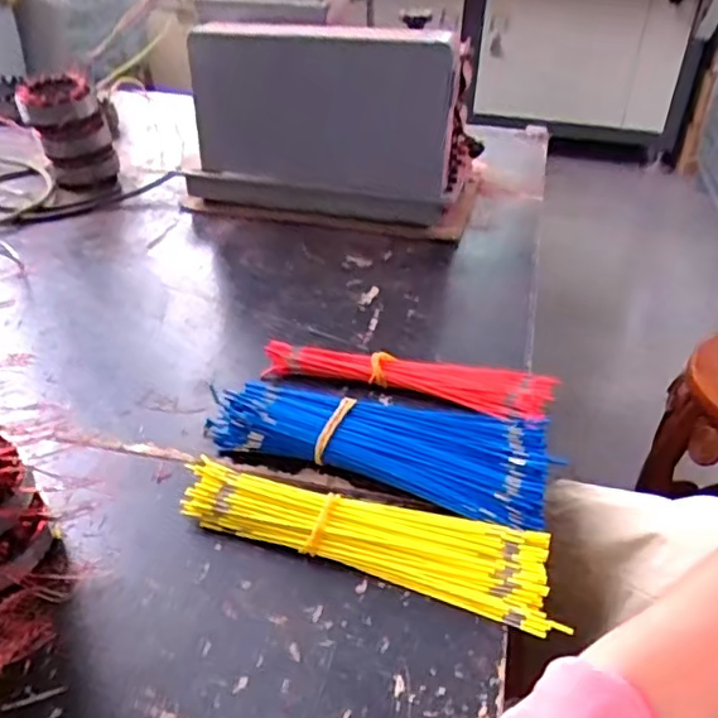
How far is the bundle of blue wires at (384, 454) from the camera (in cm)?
52.6
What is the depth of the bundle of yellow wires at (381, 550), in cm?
46.8
